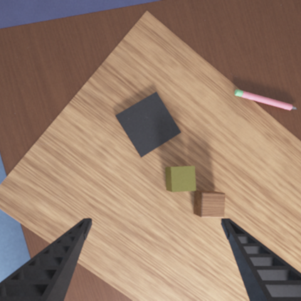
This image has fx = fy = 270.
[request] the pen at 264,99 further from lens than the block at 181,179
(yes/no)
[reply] Yes.
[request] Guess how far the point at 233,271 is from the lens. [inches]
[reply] About 18.3in.
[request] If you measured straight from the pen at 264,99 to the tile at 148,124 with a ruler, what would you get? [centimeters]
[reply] About 21.6cm.
